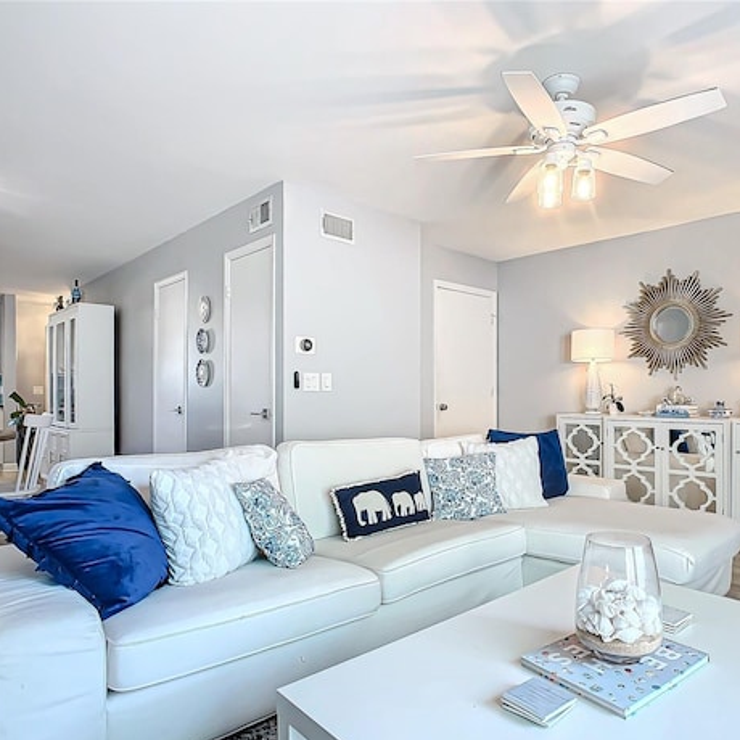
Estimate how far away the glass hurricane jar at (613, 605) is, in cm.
136.0
